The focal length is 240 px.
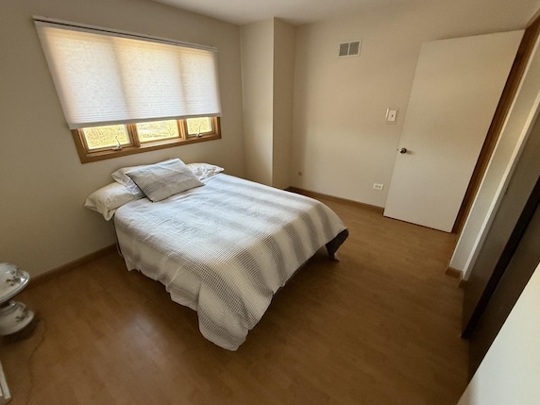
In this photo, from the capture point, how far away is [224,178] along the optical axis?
261cm

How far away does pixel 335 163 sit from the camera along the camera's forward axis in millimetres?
3412

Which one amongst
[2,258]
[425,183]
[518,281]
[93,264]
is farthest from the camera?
[425,183]

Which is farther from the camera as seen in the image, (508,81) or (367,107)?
(367,107)

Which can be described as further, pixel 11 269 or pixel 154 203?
pixel 154 203

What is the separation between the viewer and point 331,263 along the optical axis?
7.35 ft

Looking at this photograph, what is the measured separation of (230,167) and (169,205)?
5.22 ft

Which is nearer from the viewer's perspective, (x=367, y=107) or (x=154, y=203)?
(x=154, y=203)

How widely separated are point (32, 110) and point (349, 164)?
10.8ft

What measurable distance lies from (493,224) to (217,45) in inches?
124

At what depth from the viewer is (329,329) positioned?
1601 mm

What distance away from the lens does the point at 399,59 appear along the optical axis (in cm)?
262

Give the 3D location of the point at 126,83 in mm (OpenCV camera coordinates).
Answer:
(-1338, -1099, 2126)

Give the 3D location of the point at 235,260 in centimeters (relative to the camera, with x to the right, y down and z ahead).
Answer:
(-21, 34, 137)

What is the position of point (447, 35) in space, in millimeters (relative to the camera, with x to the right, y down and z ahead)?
(1673, -1589, 2364)

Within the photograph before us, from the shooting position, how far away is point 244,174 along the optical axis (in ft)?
12.3

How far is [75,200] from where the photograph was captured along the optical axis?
6.62 ft

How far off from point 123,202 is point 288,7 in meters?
2.50

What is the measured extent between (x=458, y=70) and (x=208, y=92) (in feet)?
8.39

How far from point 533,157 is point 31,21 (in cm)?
317

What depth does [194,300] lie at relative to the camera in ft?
4.47

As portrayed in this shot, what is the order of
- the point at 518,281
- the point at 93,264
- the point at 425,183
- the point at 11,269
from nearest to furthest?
the point at 518,281 → the point at 11,269 → the point at 93,264 → the point at 425,183

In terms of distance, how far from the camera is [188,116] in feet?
8.88
